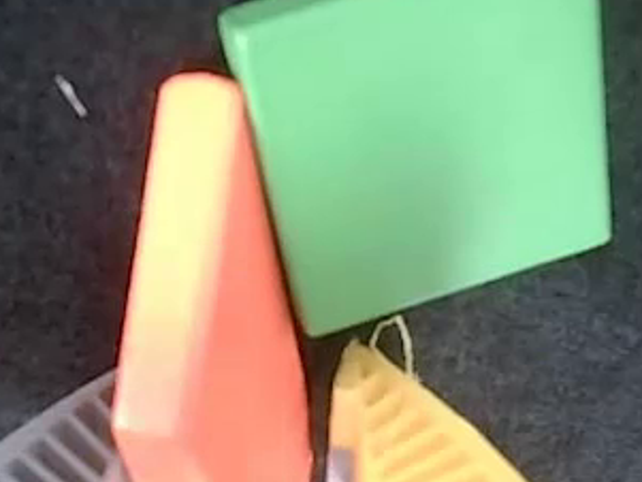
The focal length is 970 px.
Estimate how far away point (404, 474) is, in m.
0.103
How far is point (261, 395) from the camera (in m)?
0.118
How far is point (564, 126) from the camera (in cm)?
11.3
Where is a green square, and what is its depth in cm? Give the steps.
Position in the image: (425, 86)
Endpoints: (263, 174), (600, 73)
Apparent size = sqrt((600 - 263)**2 + (174 - 73)**2) = 352 px
Physical size ~ 4.0 cm
Distance = focal length * physical size / apparent size = 970 * 4.0 / 352 = 11.0 cm
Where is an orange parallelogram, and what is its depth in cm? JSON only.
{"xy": [212, 410], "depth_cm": 10.2}
